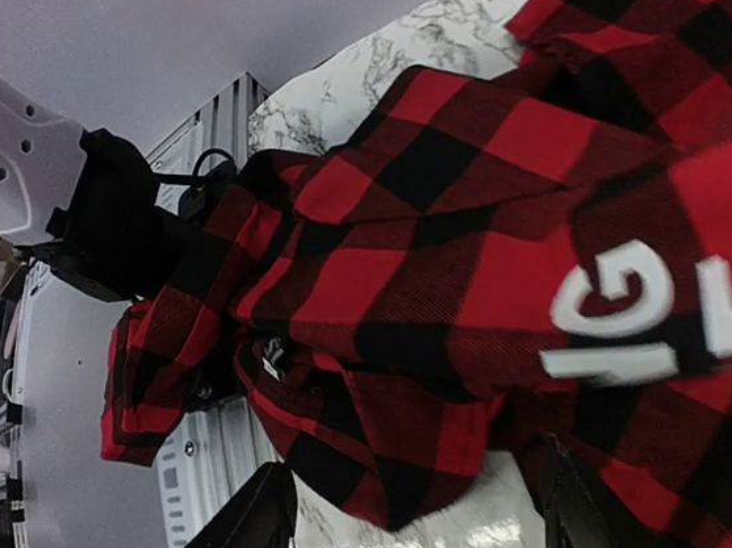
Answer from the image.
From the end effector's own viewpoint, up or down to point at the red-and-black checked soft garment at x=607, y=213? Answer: up
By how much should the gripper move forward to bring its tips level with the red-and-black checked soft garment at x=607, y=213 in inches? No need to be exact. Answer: roughly 2 in
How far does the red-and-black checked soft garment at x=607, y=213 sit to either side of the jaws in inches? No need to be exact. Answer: 2 in to the right
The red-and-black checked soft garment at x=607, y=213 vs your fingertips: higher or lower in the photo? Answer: higher
